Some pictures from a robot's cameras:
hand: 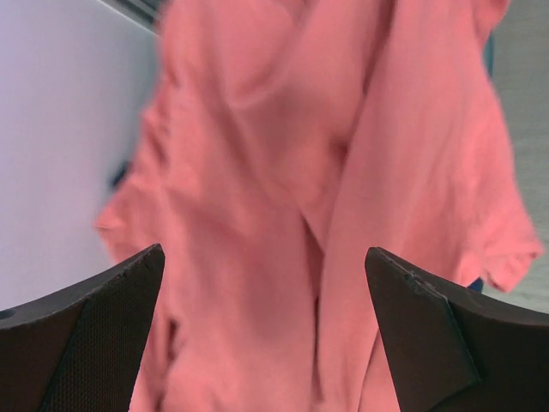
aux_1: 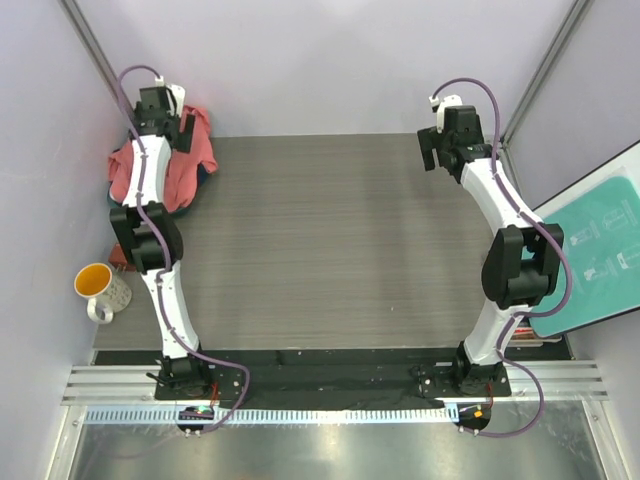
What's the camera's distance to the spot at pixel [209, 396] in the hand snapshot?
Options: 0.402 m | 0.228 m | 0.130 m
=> 0.228 m
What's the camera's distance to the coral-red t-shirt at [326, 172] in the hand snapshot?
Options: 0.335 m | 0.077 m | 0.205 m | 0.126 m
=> 0.205 m
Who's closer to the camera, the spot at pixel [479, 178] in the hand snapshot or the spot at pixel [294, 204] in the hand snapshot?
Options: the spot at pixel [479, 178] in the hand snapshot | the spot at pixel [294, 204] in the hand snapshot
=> the spot at pixel [479, 178] in the hand snapshot
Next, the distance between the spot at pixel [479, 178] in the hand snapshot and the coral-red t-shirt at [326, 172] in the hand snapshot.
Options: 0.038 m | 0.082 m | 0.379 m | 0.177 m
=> 0.082 m
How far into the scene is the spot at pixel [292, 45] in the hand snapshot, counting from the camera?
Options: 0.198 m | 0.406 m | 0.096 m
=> 0.198 m
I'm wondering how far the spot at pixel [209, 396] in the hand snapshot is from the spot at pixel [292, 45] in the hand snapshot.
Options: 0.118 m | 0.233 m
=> 0.233 m
